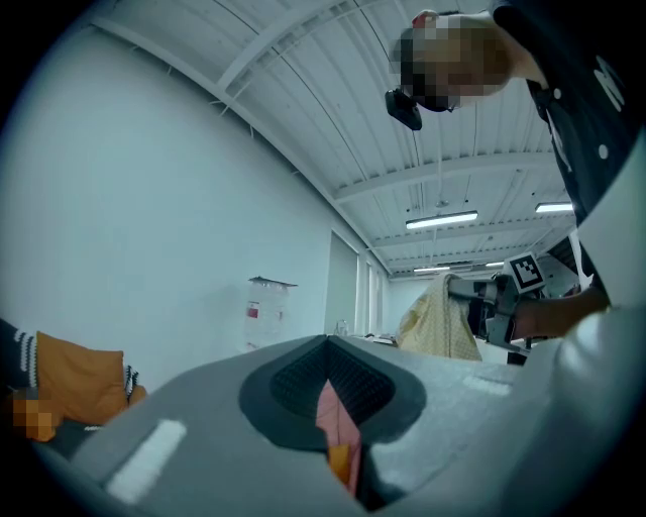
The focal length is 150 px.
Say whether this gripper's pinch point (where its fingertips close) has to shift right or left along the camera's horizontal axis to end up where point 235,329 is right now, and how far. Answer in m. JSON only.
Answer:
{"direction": "left", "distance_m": 0.650}

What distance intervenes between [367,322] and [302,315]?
2.438 metres

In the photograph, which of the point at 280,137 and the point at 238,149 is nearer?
the point at 238,149

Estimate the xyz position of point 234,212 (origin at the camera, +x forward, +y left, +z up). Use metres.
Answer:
(1.083, 0.701, 0.371)

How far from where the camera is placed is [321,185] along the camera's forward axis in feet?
6.077

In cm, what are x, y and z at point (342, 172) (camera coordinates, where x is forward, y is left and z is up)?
(184.0, -25.8, 115.0)

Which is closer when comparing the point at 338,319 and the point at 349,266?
the point at 338,319

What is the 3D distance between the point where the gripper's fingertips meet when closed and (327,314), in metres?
2.109

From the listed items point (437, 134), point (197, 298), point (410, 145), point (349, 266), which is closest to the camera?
point (197, 298)

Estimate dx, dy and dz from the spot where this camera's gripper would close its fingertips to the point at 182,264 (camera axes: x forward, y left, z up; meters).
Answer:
(0.637, 0.882, 0.024)

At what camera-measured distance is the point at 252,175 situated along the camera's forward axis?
1.247 m

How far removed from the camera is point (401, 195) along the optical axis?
6.812ft

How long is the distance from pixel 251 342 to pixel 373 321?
3613mm

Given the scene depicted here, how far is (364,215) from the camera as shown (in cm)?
269.7

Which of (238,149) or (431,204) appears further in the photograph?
(431,204)

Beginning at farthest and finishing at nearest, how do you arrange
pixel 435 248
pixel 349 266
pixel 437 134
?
pixel 435 248 > pixel 349 266 > pixel 437 134

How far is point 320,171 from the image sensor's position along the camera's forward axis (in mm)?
1842

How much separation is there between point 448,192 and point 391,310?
11.741 ft

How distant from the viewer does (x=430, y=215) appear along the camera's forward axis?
93.20 inches

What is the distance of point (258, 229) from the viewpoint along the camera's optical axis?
1265mm

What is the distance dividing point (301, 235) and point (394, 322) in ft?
13.134

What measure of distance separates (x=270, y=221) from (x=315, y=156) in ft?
3.329

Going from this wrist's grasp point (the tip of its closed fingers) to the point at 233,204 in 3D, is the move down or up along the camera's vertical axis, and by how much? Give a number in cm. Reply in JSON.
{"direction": "up", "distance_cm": 49.3}

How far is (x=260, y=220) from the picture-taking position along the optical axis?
4.238 feet

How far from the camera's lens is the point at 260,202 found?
1.306 m

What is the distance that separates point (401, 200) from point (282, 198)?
1.825m

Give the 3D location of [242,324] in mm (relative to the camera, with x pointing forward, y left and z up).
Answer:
(1024, 607, -496)
